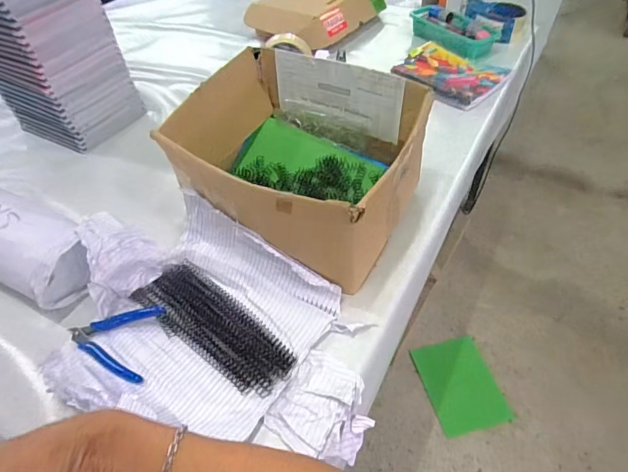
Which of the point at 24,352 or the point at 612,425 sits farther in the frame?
the point at 612,425

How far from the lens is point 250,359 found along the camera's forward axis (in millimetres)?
470

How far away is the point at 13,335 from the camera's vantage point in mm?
520

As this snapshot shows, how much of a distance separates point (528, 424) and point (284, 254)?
1034 millimetres

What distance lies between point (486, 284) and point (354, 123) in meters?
1.065

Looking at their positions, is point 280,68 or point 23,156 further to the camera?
point 23,156

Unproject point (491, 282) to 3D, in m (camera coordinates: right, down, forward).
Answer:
(0.630, 0.163, 1.471)

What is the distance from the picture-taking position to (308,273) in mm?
516

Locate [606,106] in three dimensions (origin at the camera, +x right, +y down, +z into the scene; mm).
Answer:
(1360, -600, 1926)

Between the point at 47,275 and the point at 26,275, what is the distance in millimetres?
24

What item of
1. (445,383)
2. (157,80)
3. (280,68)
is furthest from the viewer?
(445,383)

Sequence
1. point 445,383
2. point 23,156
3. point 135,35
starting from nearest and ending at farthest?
1. point 23,156
2. point 135,35
3. point 445,383

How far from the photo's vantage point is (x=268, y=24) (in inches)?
36.49

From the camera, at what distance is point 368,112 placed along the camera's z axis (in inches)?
23.70

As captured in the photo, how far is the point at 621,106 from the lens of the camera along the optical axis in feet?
6.320

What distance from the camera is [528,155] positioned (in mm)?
1904

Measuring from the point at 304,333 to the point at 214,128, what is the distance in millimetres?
335

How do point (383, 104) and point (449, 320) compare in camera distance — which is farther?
point (449, 320)

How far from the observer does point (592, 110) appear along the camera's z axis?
1.911 m

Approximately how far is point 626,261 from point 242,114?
1.502 m

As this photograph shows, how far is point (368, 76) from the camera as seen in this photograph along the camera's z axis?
0.566 metres

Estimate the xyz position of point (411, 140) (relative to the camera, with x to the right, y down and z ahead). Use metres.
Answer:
(0.111, -0.108, 0.470)

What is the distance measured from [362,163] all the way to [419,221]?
0.127 metres
